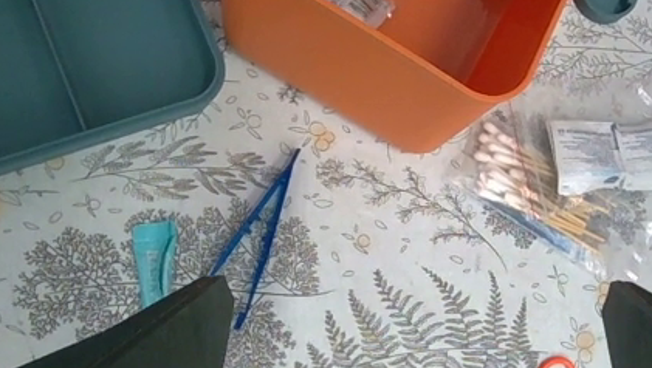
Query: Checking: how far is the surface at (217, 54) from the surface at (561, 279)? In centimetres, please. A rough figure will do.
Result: 25 centimetres
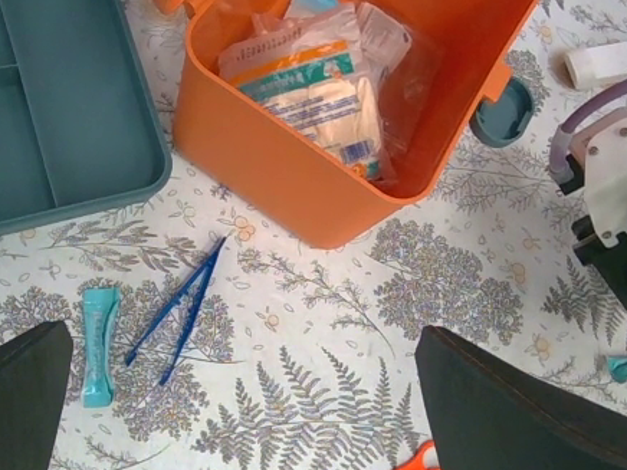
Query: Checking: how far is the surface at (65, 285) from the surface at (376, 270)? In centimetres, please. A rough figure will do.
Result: 22 centimetres
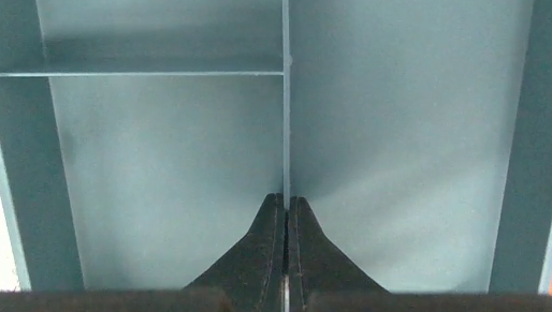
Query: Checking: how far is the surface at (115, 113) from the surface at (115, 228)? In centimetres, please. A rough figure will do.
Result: 4 centimetres
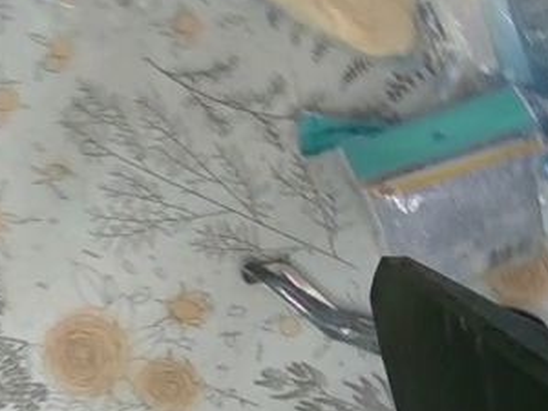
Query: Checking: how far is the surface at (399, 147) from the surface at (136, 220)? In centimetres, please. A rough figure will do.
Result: 12 centimetres
